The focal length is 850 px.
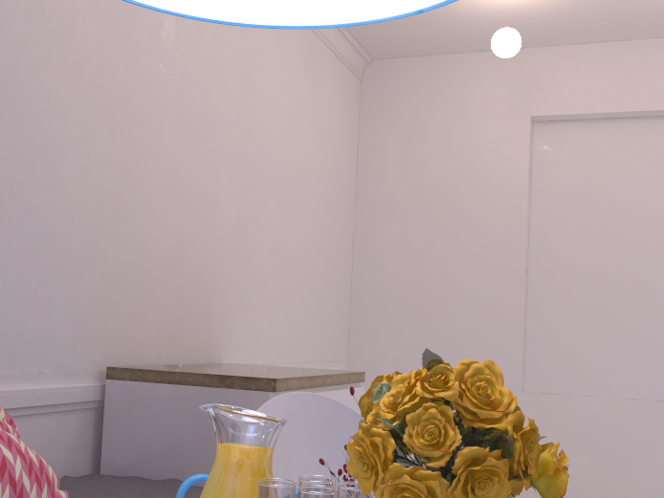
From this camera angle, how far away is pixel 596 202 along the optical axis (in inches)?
218

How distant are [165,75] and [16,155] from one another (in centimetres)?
99

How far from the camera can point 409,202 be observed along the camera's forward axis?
5.80m

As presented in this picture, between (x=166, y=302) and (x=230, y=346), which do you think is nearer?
(x=166, y=302)

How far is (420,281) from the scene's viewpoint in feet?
18.7

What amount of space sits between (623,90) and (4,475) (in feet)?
15.3

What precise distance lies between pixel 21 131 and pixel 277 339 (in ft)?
7.48

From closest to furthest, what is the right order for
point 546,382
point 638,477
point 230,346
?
1. point 230,346
2. point 638,477
3. point 546,382

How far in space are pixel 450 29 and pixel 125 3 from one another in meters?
2.72

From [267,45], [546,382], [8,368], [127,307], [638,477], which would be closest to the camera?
[8,368]

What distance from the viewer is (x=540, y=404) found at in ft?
17.6

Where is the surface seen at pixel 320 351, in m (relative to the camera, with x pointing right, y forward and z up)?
(-0.07, 5.27, -0.64)

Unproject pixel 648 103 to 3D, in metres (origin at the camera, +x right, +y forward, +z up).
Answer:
(1.94, 5.39, 0.89)

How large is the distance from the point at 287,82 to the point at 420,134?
1.41 m

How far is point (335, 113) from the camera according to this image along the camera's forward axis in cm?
549

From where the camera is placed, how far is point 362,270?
585 centimetres

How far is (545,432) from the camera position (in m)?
5.35

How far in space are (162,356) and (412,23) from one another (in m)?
2.88

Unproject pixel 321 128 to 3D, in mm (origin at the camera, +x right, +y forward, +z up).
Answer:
(-64, 5245, 737)

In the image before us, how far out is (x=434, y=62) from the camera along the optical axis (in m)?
5.85

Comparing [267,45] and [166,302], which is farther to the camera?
[267,45]

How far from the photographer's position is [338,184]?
556 centimetres

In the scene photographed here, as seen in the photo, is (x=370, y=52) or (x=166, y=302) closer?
(x=166, y=302)
